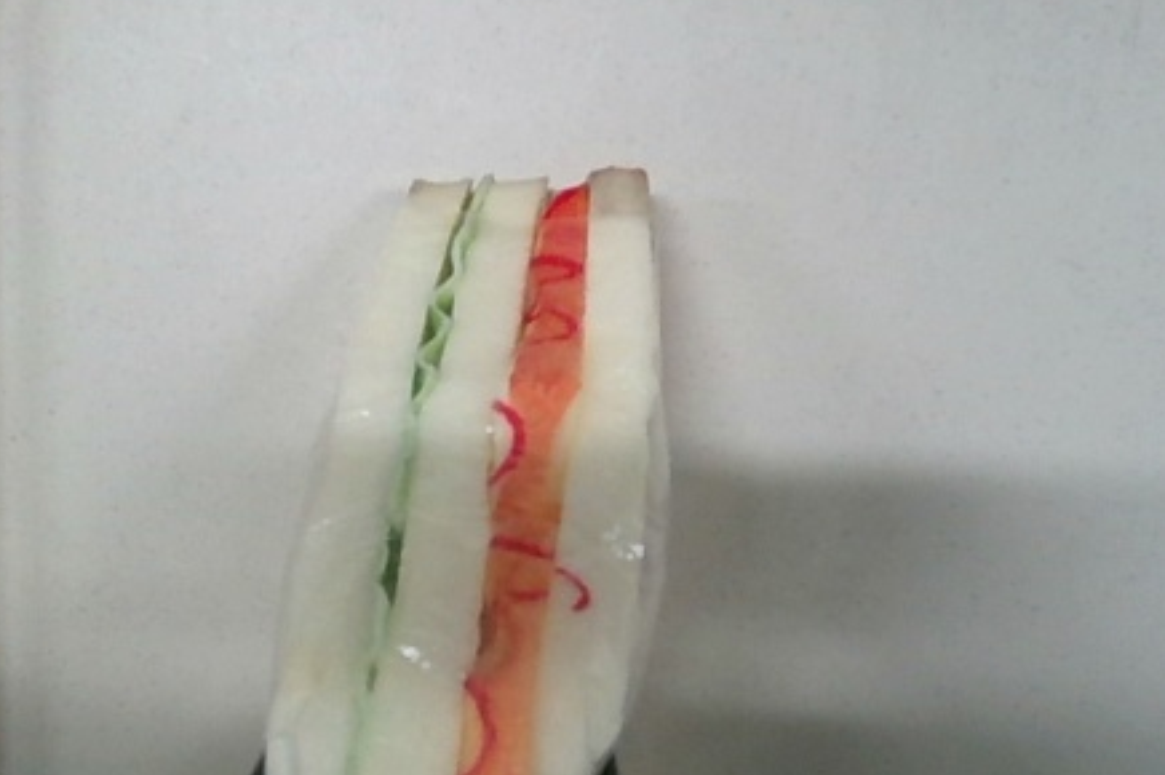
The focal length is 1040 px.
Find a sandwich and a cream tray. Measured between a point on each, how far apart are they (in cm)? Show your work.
Sandwich: at (479, 597), depth: about 14.5 cm
Cream tray: at (1000, 193), depth: about 20.5 cm
Difference across the image: about 12.3 cm
Depth difference = 20.5 - 14.5 = 6.0 cm
Straight-line distance = sqrt(difference across the image^2 + depth difference^2) = sqrt(12.3^2 + 6.0^2) = 13.7 cm
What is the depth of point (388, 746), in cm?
13.3
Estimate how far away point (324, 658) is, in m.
0.142
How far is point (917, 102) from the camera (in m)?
0.203
